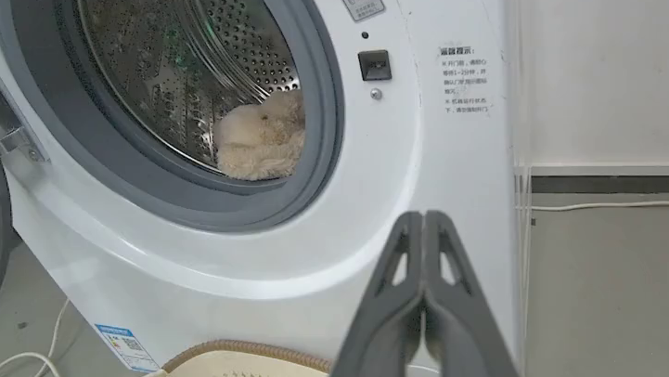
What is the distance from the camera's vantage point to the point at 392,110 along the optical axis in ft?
1.233

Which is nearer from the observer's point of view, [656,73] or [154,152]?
[154,152]

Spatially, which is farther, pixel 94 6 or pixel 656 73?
pixel 656 73

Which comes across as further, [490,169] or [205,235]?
[205,235]

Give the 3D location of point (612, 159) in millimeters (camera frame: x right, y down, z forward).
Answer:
(531, -62, 814)

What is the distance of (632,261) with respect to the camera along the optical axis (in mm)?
728

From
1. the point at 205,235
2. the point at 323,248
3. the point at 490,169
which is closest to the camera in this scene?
the point at 490,169

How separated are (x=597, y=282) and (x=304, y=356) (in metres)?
0.507

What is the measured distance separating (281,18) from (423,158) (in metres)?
0.149

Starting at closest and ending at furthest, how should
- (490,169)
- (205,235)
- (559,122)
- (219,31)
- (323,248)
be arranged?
(490,169) → (323,248) → (205,235) → (219,31) → (559,122)

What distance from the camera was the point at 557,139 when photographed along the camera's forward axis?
84.6 cm

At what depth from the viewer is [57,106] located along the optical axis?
0.540 metres

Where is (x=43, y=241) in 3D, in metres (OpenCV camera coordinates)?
(-0.376, 0.072, 0.657)

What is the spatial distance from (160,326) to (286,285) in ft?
0.808

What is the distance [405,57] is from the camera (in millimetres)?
348

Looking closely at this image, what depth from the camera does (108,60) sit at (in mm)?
599

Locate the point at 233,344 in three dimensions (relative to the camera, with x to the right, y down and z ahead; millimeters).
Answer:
(-132, 203, 612)

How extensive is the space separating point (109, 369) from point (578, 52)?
100.5cm

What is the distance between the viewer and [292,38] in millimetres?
373

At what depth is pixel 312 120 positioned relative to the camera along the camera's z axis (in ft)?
1.337

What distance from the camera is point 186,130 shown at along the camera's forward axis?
680 millimetres

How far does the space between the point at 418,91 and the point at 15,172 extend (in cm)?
49.2

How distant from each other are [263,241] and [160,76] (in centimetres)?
27.7
